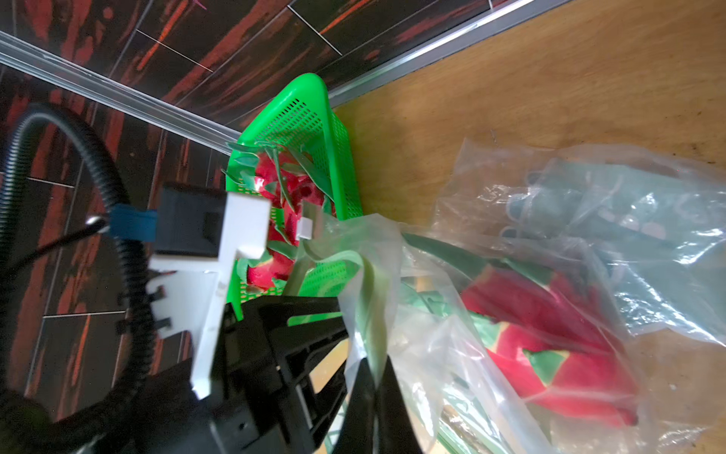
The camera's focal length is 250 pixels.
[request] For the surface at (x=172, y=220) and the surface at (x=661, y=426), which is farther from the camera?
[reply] The surface at (x=661, y=426), I'd say.
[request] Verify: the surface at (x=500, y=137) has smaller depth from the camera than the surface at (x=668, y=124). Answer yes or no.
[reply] No
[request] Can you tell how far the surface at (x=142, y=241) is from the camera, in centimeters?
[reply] Somewhere near 11.7 cm.
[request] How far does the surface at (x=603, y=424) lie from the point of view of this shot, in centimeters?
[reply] About 19.1 cm.
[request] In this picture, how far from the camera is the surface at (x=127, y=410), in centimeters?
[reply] Close to 11.0 cm.
